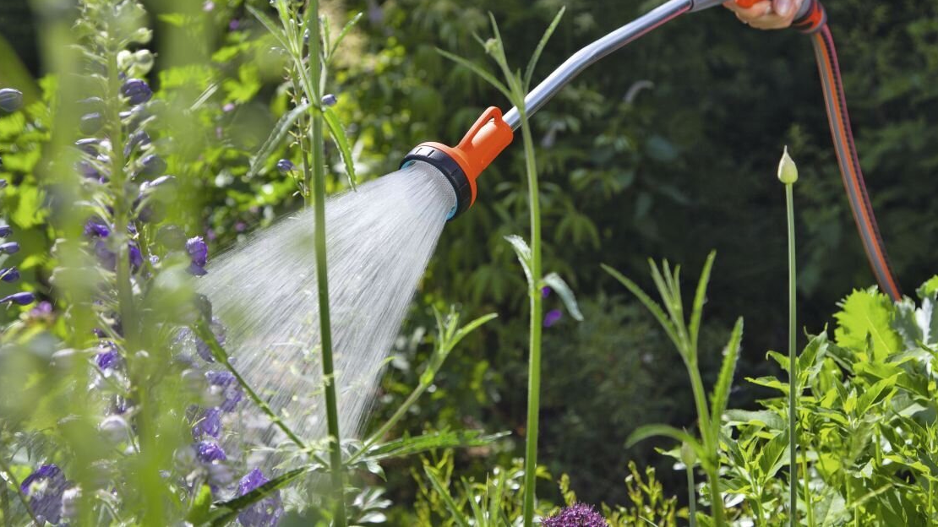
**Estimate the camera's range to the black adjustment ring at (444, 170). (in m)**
The estimated depth of the black adjustment ring at (444, 170) from the camera is 1.4 m.

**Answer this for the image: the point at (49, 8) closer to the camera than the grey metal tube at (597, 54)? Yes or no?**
Yes

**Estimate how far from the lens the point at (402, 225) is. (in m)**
The point at (402, 225) appears at a camera distance of 1.4 m.

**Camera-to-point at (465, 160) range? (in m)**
The distance between the lens and the point at (465, 160) is 1.4 m.

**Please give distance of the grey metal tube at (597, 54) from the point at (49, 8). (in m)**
As the crow flies, the grey metal tube at (597, 54) to the point at (49, 8) is 0.8 m.

